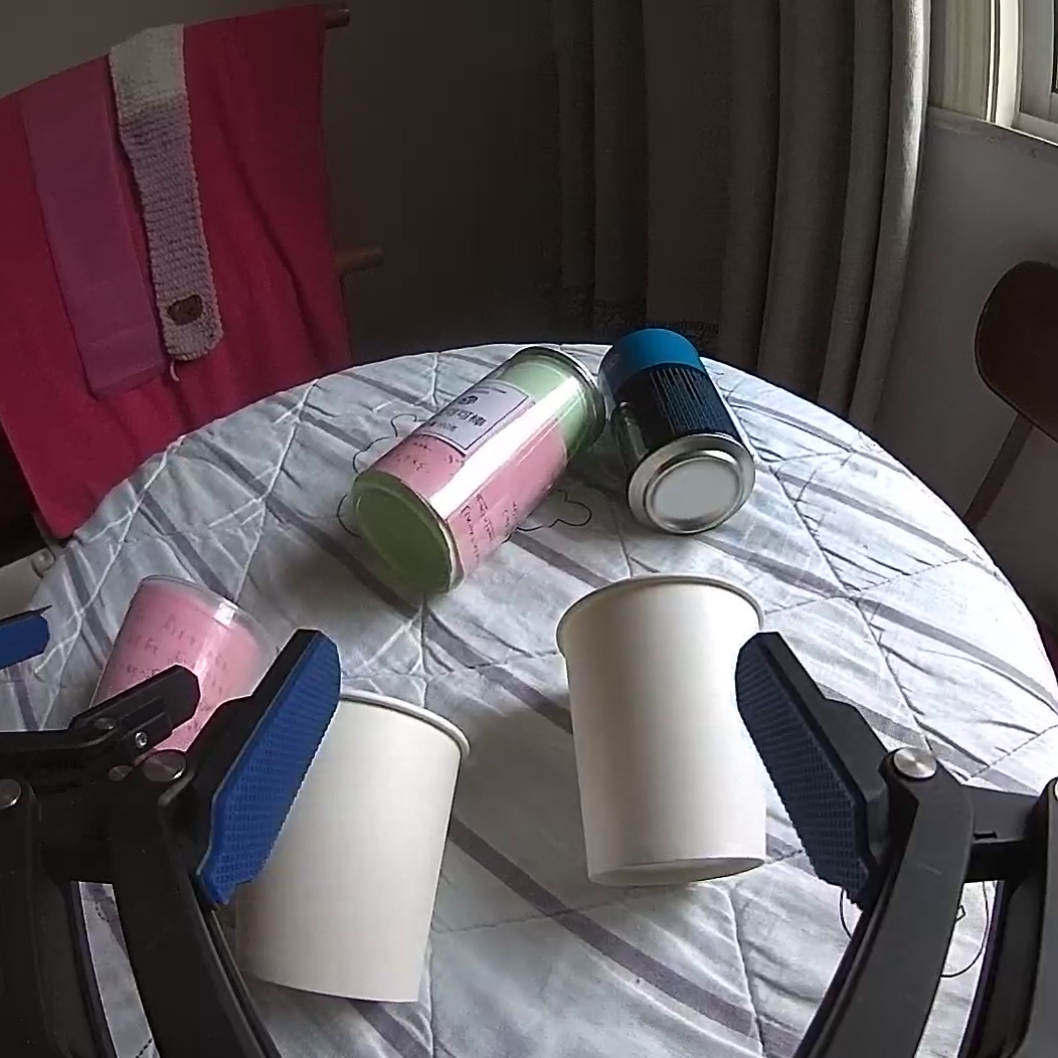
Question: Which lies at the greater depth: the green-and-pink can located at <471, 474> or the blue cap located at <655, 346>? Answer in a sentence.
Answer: Between the green-and-pink can located at <471, 474> and the blue cap located at <655, 346>, the one lying at greater depth is the blue cap.

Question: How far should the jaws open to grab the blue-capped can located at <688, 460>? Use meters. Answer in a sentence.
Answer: The breadth of the blue-capped can located at <688, 460> is about 0.058m.

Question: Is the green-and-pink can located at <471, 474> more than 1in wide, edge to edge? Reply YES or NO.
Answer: YES

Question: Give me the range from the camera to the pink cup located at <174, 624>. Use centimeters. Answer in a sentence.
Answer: Relative to the camera, the pink cup located at <174, 624> sits at a depth of 19.7cm.

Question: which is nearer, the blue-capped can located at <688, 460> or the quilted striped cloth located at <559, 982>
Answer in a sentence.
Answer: Of the blue-capped can located at <688, 460> and the quilted striped cloth located at <559, 982>, the one in front from the camera's view is the quilted striped cloth.

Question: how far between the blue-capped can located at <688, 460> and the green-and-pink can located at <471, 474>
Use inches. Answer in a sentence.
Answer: The Euclidean distance from the blue-capped can located at <688, 460> to the green-and-pink can located at <471, 474> measures 3.8in.

